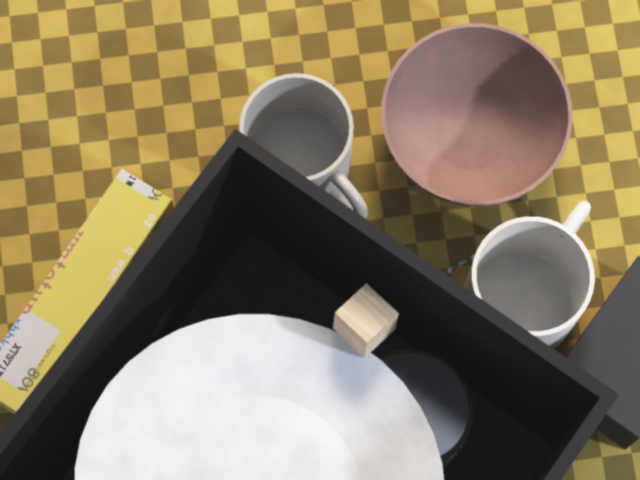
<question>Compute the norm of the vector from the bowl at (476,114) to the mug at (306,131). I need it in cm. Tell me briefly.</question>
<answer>The real-world distance between the bowl at (476,114) and the mug at (306,131) is approximately 13 centimetres.</answer>
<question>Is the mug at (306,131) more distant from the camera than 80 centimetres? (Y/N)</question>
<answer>Y</answer>
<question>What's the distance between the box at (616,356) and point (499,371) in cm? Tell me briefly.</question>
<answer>From the box at (616,356) to point (499,371) it is 11 centimetres.</answer>
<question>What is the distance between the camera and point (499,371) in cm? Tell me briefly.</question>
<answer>Seen from the camera, point (499,371) lies at a depth of 120 centimetres.</answer>
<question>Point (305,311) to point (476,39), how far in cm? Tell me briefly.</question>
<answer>Point (476,39) lies at a distance from point (305,311) of about 25 centimetres.</answer>
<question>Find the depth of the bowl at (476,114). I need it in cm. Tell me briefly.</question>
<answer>From the lens, the bowl at (476,114) is about 136 centimetres away.</answer>
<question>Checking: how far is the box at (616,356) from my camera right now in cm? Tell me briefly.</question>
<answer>The estimated depth of the box at (616,356) from the camera is 126 centimetres.</answer>
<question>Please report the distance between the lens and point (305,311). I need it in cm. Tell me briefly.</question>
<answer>From where the picture was taken, point (305,311) is about 132 centimetres away.</answer>
